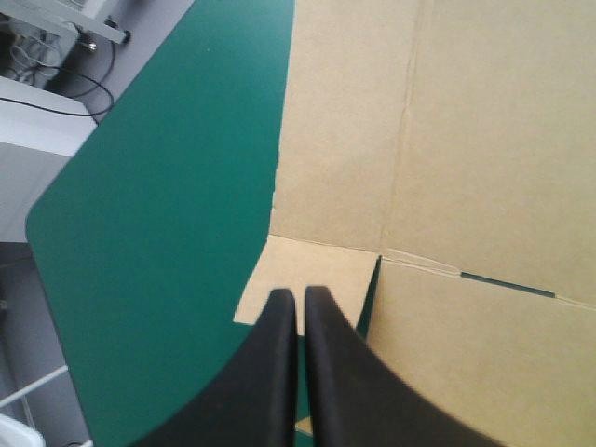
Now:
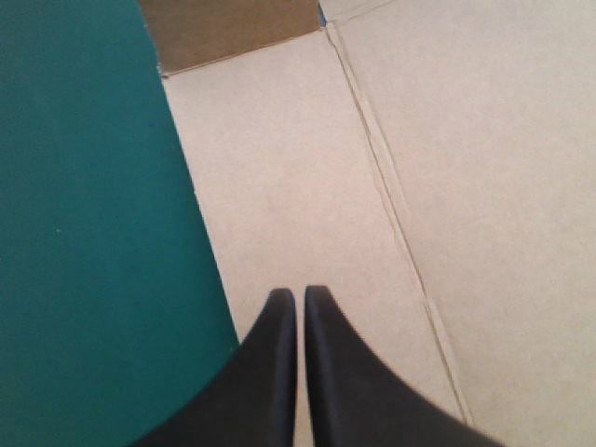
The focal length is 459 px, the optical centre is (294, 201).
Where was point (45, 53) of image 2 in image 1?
[189, 268]
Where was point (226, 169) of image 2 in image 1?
hidden
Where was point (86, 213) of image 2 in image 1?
hidden
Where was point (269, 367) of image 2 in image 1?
on the gripper
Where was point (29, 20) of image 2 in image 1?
[177, 248]
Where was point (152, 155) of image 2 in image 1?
hidden
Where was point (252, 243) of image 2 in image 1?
hidden
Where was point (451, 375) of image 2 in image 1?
out of view
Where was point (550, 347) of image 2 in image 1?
out of view
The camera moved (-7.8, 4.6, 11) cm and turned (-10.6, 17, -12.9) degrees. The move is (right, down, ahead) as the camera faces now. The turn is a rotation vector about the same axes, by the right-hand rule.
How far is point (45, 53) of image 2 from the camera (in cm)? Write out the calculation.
Same point in image 1: (189, 268)
Lens distortion: small
Corrected for the turn = (189, 268) rotated by (10.6, -17, 12.9) degrees = (28, 141)
Disparity in y = 141 - 53 = 88 px
Pixels from centre = 141 - 201 = -60 px
Depth = (focal length × move down - pixels from centre × move ahead) / disparity = (459 × 4.6 - (-60) × 11) / 88 = (2111.4 - (-660)) / 88 = 2771.4 / 88 = 31.5 cm
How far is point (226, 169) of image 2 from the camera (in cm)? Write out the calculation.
Same point in image 1: hidden, so can't triangulate
Estimated depth ≈ 28.2 cm
